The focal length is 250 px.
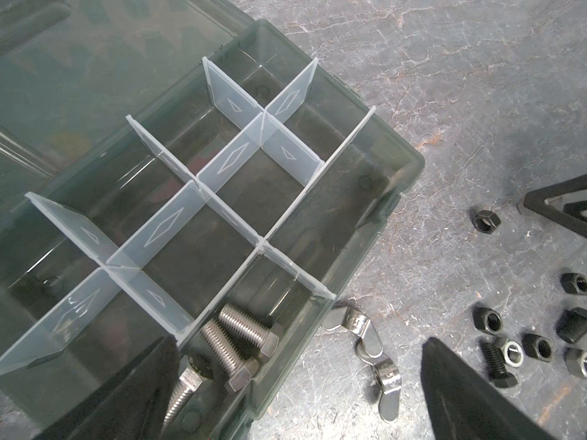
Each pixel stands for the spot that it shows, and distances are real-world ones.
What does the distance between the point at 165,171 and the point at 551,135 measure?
0.47 metres

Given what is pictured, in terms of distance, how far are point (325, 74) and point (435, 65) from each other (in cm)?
19.1

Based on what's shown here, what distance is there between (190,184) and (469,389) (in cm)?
16.9

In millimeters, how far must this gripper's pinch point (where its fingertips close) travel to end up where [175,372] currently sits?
46

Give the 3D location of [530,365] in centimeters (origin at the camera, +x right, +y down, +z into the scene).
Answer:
(23.1, 13.3, 24.0)

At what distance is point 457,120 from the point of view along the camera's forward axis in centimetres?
29.7

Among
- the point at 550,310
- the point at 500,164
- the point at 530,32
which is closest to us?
the point at 550,310

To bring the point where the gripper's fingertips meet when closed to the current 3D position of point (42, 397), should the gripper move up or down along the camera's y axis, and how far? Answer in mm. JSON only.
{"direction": "down", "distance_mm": 48}

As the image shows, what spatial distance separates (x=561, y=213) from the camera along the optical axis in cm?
23.2

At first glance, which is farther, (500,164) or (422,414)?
(500,164)

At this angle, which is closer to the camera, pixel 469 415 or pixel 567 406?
pixel 469 415

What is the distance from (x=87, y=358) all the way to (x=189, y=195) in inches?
5.25

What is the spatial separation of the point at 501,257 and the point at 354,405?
0.21 meters

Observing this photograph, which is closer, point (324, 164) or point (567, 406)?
point (324, 164)

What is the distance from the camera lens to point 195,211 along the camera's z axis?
215mm

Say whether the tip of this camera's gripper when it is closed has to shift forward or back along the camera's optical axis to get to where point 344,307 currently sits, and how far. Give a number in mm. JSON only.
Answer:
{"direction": "forward", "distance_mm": 120}

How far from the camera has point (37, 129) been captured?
21.5 cm

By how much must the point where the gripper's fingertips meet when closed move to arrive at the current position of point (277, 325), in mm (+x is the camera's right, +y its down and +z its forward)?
(-13, 29, 100)

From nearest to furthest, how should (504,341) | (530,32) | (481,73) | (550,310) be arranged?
(504,341) < (550,310) < (481,73) < (530,32)

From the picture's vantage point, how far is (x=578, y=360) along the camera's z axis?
0.24 metres

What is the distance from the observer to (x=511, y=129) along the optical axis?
0.31 meters

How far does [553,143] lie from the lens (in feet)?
1.04

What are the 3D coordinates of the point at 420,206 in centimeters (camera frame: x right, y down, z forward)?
(13.6, -1.4, 26.1)

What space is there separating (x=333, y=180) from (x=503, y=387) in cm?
22.8

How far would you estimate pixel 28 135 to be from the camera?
0.697 feet

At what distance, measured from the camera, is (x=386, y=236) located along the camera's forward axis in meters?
0.25

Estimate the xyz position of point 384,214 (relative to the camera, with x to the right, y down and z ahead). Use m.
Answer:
(0.074, -0.005, 0.197)
